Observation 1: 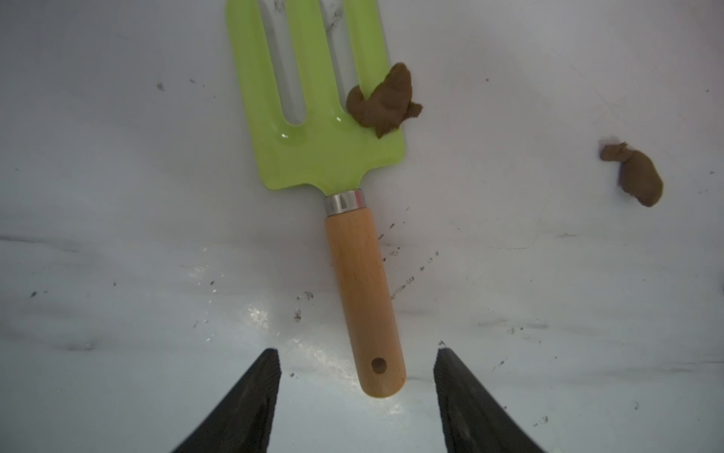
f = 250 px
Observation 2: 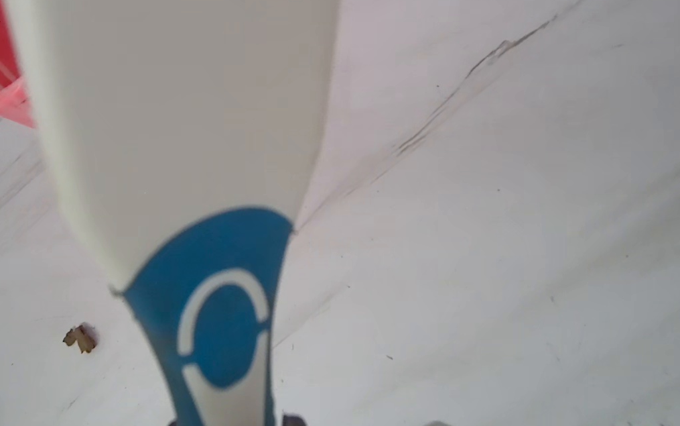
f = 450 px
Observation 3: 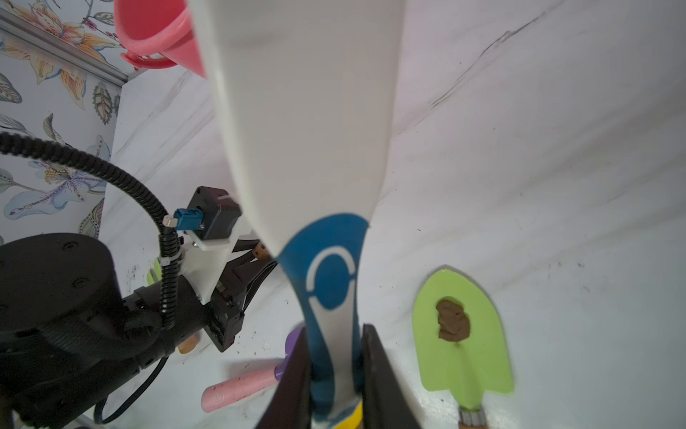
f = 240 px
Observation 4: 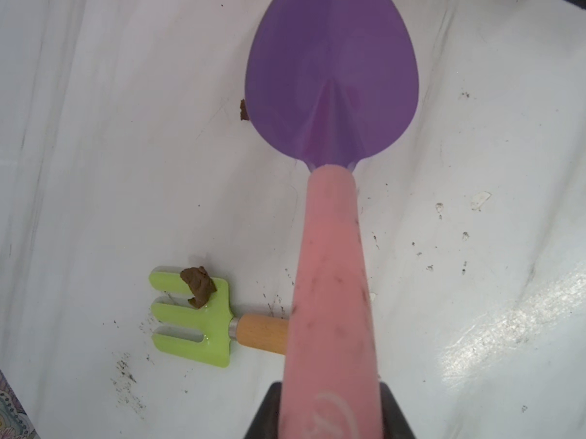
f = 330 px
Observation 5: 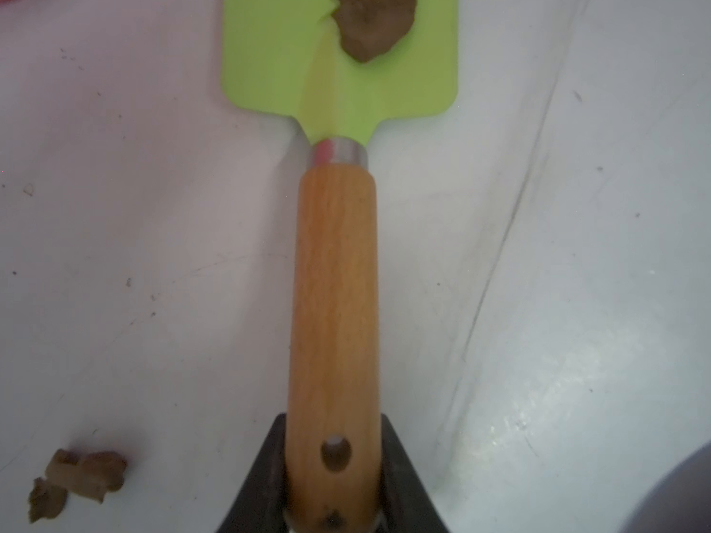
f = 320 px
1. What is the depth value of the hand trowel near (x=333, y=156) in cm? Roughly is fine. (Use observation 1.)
12
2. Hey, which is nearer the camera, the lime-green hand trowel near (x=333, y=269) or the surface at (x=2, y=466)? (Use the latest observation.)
lime-green hand trowel near (x=333, y=269)
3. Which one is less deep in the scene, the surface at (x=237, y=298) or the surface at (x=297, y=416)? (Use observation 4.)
surface at (x=297, y=416)
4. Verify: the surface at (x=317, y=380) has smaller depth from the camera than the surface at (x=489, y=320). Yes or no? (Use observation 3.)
yes
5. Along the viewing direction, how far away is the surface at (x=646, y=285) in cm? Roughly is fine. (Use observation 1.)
16
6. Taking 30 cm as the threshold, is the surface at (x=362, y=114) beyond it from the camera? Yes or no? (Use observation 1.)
no
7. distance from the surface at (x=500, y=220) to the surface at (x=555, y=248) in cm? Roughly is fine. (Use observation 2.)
3
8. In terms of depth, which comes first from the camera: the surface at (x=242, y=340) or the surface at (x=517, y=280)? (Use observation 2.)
surface at (x=242, y=340)
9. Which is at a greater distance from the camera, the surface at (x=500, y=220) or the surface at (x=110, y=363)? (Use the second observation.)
surface at (x=110, y=363)
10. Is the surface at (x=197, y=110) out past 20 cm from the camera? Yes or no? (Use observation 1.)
no
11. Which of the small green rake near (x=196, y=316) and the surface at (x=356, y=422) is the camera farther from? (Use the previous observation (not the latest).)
small green rake near (x=196, y=316)
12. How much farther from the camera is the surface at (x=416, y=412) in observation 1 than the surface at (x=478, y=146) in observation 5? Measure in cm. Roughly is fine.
4
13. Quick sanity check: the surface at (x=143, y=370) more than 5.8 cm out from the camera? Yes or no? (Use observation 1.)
yes
